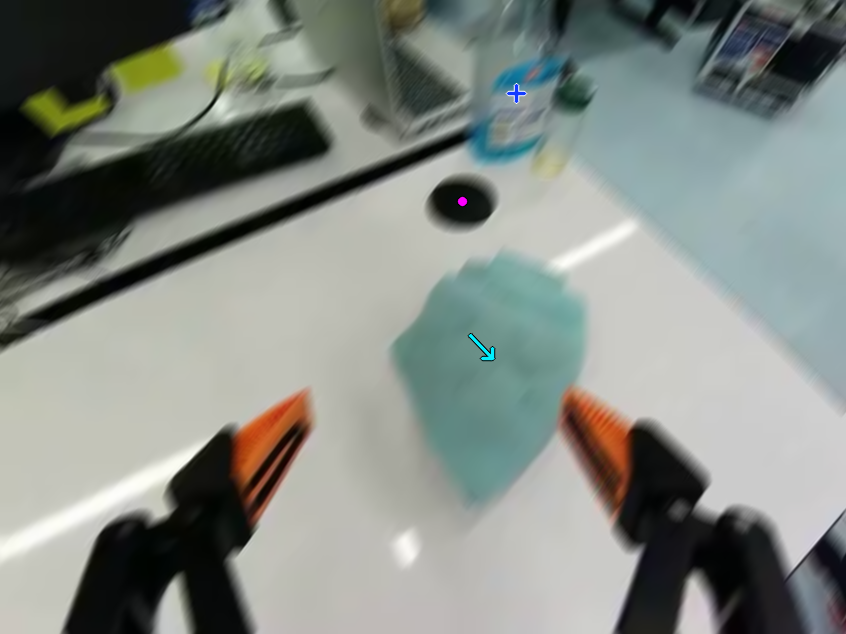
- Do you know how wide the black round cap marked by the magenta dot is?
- It measures about 9.0 cm.
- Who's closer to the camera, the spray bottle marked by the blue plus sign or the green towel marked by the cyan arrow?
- The green towel, by the look of it.
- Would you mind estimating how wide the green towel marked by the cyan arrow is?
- 20.9 cm
